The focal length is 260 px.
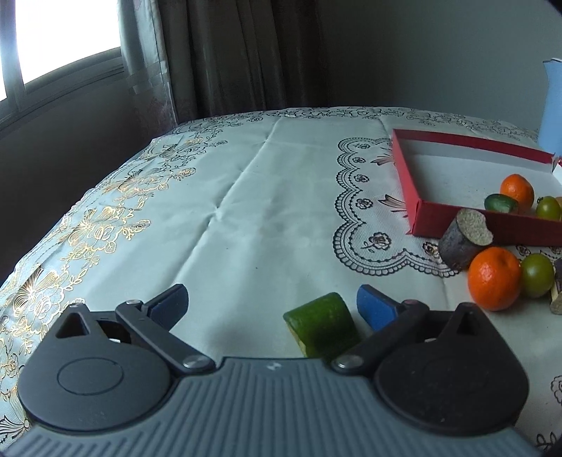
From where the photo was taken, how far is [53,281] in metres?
0.199

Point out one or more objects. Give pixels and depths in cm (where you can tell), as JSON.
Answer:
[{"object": "red tray", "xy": [415, 211], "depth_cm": 18.6}, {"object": "patterned white cloth", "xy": [246, 197], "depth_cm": 27.4}, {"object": "brown sugarcane stub", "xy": [464, 239], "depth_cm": 14.4}, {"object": "green fruit", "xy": [536, 276]}]

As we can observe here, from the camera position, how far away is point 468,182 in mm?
243

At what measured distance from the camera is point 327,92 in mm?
1197

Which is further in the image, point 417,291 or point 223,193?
point 223,193

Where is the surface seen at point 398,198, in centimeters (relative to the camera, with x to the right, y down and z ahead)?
(12.5, -2.5, 24.2)

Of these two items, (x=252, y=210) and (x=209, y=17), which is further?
(x=209, y=17)

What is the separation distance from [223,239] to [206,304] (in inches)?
2.70

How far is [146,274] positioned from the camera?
0.655ft

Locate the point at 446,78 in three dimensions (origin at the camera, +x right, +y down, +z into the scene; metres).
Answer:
(0.742, -0.624, 0.817)

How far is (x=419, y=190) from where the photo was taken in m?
0.244

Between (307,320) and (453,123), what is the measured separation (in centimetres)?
54.3

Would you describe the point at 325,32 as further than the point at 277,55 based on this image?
Yes

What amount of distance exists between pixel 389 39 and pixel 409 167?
99.9 centimetres

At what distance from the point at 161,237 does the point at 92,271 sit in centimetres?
8.1

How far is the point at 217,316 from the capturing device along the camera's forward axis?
6.36 inches

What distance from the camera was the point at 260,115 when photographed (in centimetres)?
56.3

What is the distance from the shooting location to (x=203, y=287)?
0.183m
